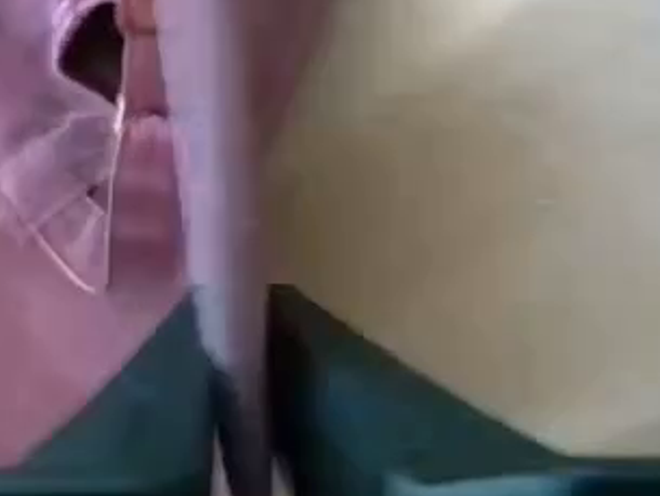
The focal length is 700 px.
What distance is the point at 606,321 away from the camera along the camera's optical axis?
0.434ft

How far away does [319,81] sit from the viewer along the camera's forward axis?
163 millimetres

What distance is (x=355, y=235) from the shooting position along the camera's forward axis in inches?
6.22

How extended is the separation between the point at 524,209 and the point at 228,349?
72 millimetres

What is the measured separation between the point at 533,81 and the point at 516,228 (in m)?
0.027

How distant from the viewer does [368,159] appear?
156 millimetres

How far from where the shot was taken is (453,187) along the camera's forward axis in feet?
0.480

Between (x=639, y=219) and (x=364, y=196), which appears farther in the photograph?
(x=364, y=196)

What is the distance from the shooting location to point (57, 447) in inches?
2.36

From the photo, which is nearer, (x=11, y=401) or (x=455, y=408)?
(x=455, y=408)

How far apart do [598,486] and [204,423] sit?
0.039 meters

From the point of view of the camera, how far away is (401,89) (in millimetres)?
152

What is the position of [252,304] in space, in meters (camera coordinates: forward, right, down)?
(0.093, -0.010, 0.007)

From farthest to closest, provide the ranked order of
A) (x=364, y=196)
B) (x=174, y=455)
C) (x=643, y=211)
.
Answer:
(x=364, y=196)
(x=643, y=211)
(x=174, y=455)

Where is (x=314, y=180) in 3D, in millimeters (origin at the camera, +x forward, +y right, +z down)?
(164, -4, -15)

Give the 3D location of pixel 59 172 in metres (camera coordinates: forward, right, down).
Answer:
(0.161, -0.065, -0.018)

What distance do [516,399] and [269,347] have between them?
60 millimetres

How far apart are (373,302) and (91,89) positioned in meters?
0.086

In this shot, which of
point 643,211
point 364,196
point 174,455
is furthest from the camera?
point 364,196

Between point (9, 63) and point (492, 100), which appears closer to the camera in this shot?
point (492, 100)

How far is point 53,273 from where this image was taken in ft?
0.549

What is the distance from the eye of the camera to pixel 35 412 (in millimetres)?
168
